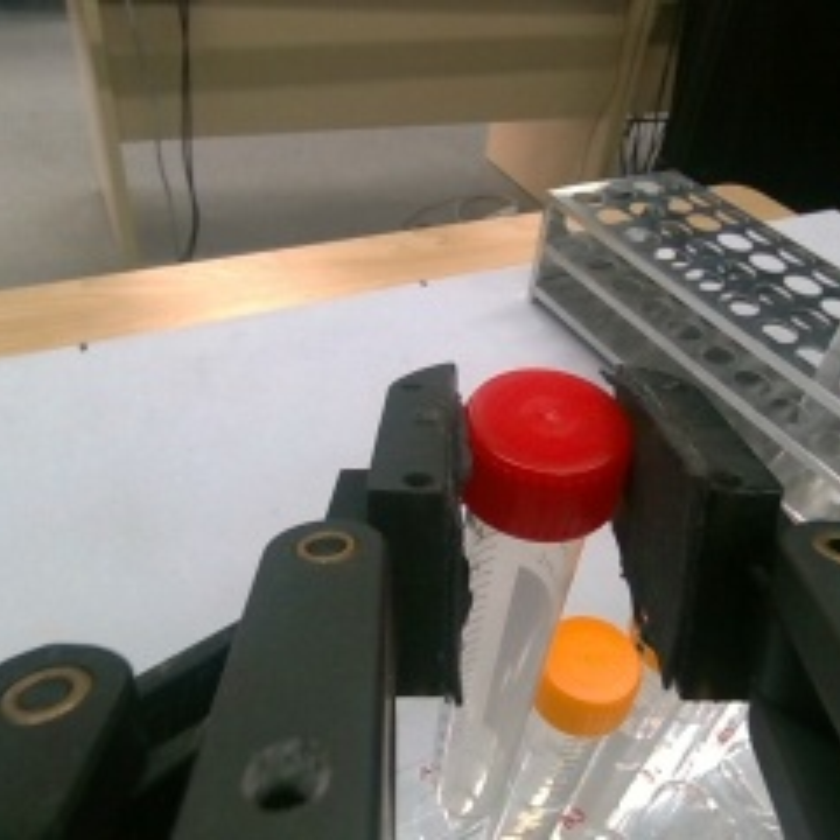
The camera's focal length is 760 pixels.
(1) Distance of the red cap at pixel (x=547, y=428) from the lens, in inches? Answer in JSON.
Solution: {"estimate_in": 3.7}
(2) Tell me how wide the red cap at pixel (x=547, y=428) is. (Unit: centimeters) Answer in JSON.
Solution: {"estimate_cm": 1.9}
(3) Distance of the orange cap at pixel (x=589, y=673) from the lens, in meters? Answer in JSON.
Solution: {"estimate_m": 0.143}
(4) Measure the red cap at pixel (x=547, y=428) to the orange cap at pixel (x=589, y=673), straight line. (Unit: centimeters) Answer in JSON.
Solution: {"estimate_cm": 6.9}
